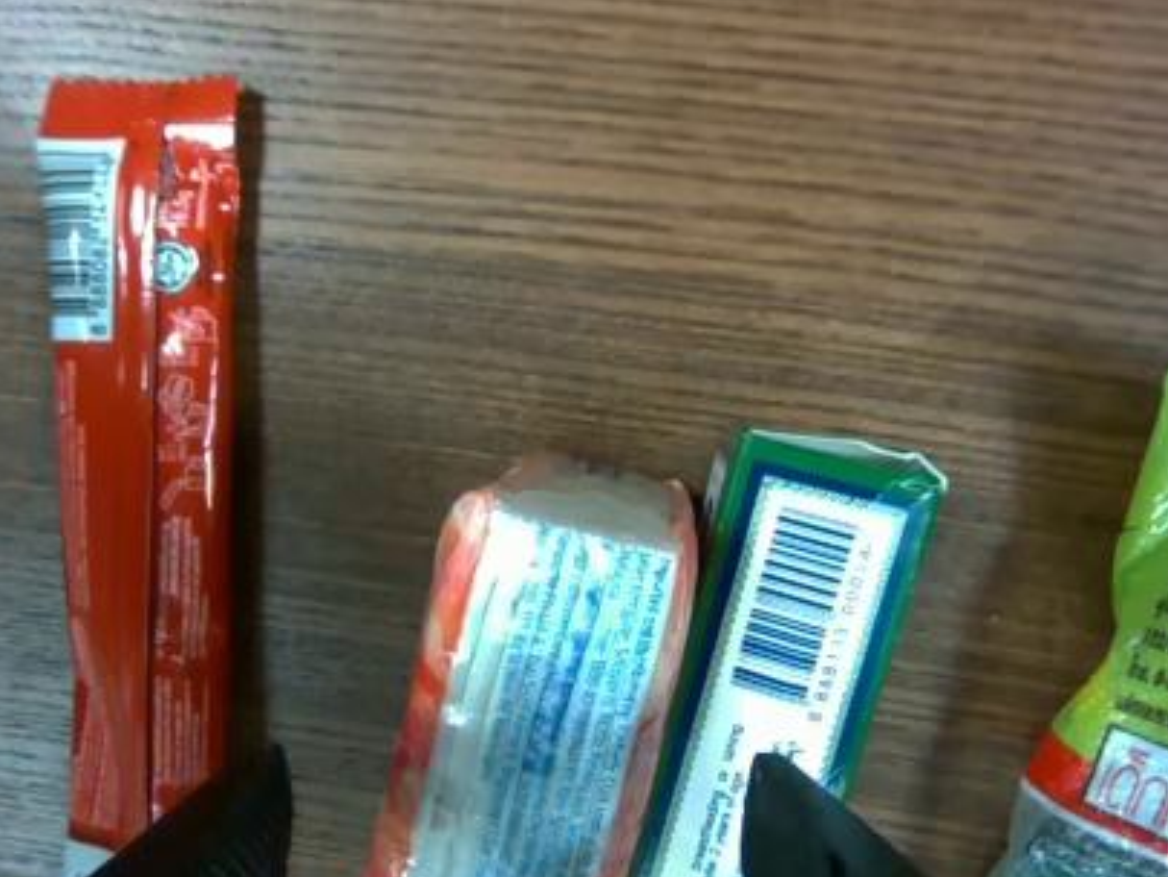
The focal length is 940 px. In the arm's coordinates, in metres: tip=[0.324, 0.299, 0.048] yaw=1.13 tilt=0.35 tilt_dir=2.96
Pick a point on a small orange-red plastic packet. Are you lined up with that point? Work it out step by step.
Small orange-red plastic packet: at (134, 151)
Going straight down, the gripper lands at: (516, 771)
Offset right in the picture ≈ -0.066 m
Offset up in the picture ≈ 0.077 m
Picture right, in the arm's axes = (cos(yaw), sin(yaw)) = (cos(1.13), sin(1.13)) = (0.427, 0.904)
Picture up, in the arm's axes = (-sin(yaw), cos(yaw)) = (-0.904, 0.427)
Move = offset right × picture right + offset up × picture up = -0.066 × (0.427, 0.904) + 0.077 × (-0.904, 0.427) = (-0.098, -0.027) m
Target = tip + move = (0.324, 0.299) + (-0.098, -0.027) = (0.226, 0.272) m
Distance to move = √((-0.098)² + (-0.027)²) = 0.102 m
Lined up (within 0.02 m)? 0.102 ≥ 0.02, so no
